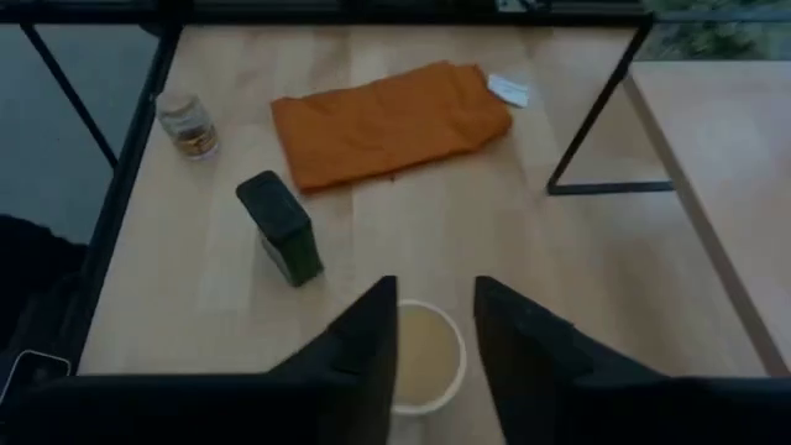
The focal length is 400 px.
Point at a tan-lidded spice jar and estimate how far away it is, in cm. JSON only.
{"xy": [182, 115], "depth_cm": 34.9}
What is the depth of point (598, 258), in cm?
36.0
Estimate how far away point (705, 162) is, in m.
0.231
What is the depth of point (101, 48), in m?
0.466
